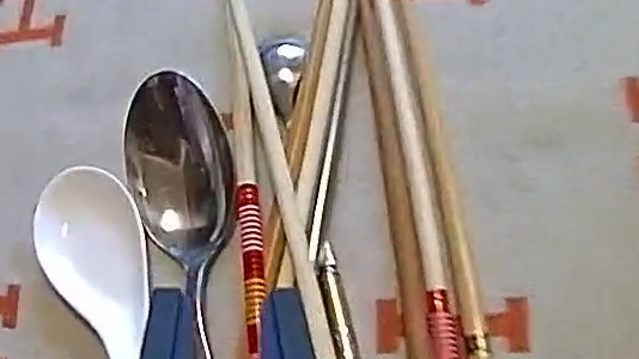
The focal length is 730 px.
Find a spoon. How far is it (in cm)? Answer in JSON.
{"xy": [89, 243], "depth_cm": 25.6}
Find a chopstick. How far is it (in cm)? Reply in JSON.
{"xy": [442, 323], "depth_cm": 19.8}
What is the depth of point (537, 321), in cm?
19.3
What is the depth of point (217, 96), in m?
0.268
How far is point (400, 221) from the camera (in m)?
0.219
